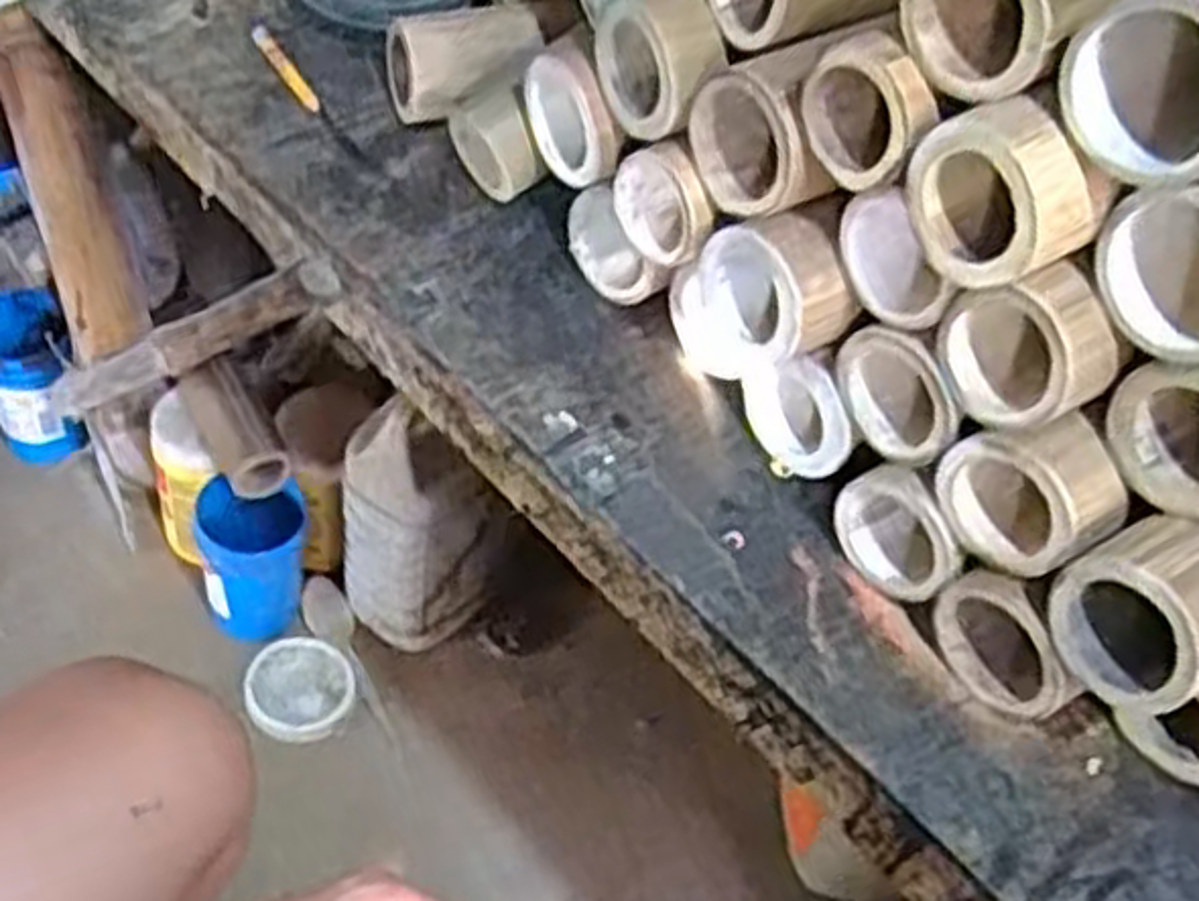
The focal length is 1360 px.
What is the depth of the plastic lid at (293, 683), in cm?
111.6
